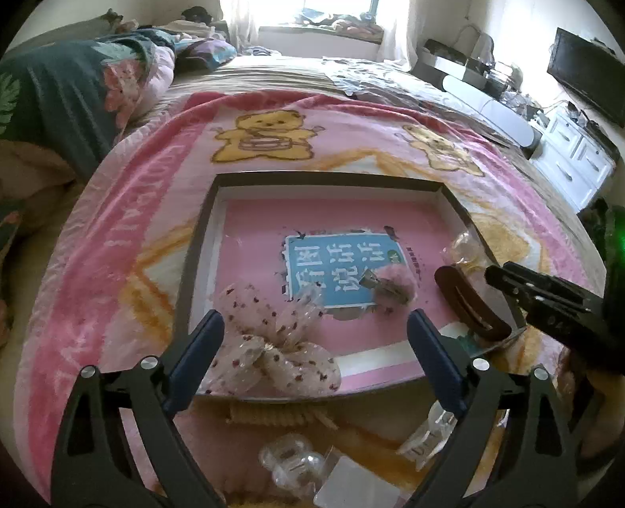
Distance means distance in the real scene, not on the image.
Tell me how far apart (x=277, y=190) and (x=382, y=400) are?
24.2cm

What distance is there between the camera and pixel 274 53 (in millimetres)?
1717

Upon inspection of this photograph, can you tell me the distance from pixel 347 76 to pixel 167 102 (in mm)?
679

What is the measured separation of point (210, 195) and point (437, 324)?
0.260m

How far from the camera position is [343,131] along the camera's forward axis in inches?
16.96

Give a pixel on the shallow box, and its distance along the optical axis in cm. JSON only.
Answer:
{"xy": [202, 218], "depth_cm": 21.4}

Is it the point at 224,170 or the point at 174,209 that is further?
the point at 224,170

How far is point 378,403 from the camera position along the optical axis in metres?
0.158

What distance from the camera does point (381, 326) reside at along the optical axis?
0.655ft

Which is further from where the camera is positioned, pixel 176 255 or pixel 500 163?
pixel 500 163

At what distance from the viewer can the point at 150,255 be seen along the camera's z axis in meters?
0.221

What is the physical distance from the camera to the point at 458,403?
0.195 ft

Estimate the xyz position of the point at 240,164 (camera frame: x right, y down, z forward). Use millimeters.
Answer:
(-104, -130, 327)

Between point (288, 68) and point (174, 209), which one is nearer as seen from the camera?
point (174, 209)

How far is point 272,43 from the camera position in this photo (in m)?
1.790

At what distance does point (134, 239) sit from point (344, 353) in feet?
0.838

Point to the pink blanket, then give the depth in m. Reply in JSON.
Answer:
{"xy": [116, 241], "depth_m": 0.224}

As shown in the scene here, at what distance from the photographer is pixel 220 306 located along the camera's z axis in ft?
0.541

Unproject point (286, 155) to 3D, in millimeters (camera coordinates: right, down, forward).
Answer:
(-40, -149, 351)
